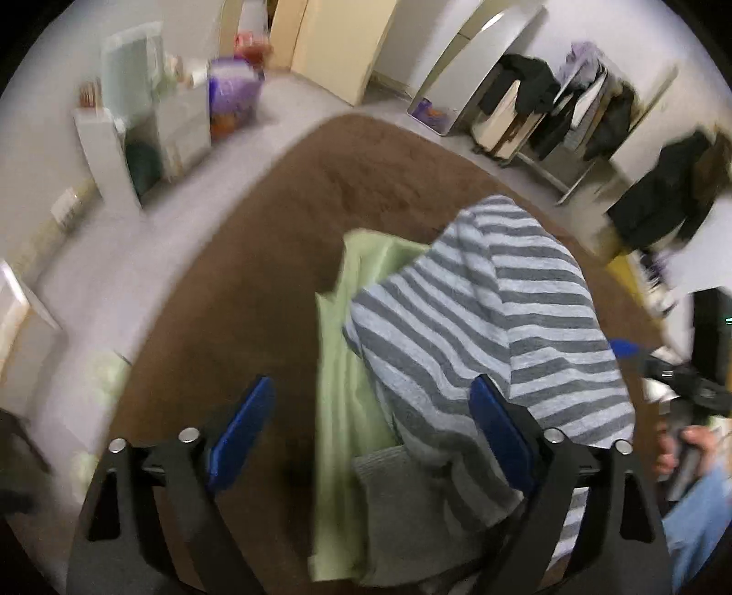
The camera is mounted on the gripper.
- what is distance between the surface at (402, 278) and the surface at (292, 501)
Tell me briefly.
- roughly 17.8 cm
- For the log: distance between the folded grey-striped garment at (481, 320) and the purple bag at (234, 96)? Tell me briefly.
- 119.3 cm or so.
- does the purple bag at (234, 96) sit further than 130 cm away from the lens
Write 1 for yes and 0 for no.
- 0
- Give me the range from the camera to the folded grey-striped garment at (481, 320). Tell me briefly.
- Maybe 15.3 cm.
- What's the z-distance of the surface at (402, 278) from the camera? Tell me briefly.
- Depth: 18.0 cm.
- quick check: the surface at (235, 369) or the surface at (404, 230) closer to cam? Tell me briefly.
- The surface at (235, 369) is nearer.
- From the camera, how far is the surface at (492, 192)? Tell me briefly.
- About 45.3 cm.
